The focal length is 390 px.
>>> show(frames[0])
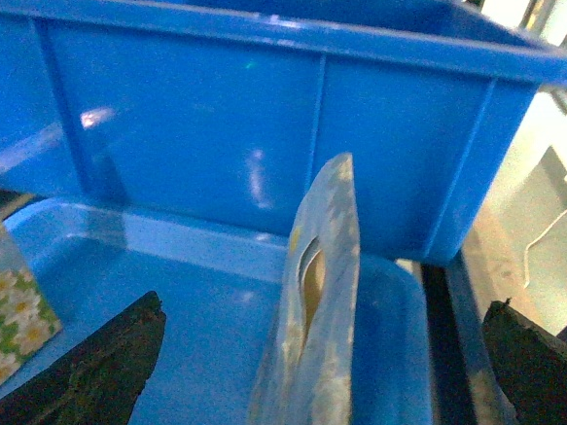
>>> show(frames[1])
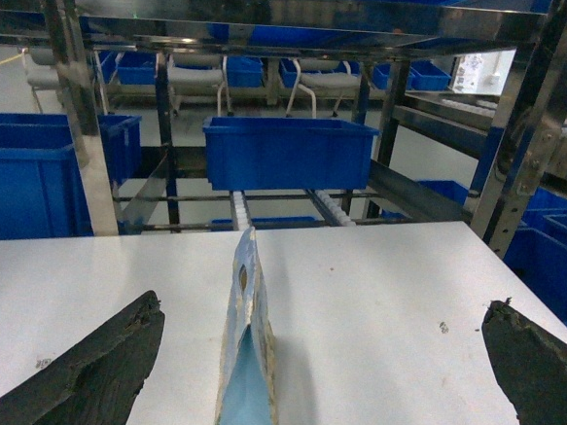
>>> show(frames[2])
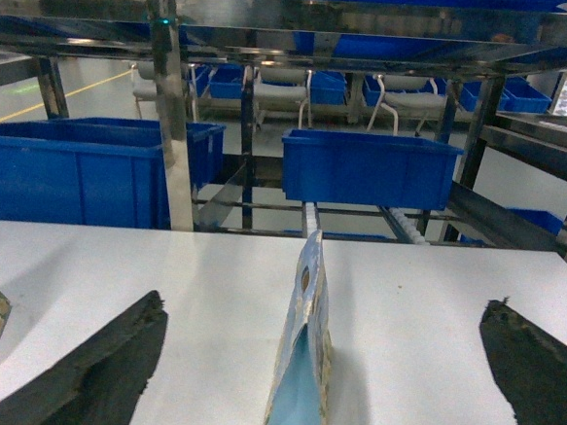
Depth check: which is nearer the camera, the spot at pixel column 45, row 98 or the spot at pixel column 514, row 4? spot at pixel column 514, row 4
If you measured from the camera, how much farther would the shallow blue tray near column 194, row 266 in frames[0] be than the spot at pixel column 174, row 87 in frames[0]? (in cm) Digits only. 6.0
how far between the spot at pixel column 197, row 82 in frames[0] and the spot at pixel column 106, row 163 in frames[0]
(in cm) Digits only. 11.0
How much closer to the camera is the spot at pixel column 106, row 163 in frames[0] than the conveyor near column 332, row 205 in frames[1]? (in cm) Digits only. 65.8
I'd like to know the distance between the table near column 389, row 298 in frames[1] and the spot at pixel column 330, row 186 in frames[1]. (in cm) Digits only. 61.4
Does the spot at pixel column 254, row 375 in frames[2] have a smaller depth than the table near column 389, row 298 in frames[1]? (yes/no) Yes
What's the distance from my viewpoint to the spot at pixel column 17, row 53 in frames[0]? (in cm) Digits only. 26.1
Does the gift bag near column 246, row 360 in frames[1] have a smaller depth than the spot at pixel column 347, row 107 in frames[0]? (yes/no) No
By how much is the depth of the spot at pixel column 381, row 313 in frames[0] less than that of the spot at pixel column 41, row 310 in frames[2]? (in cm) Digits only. 19.2
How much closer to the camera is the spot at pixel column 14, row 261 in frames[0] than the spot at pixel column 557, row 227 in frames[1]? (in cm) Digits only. 105.8
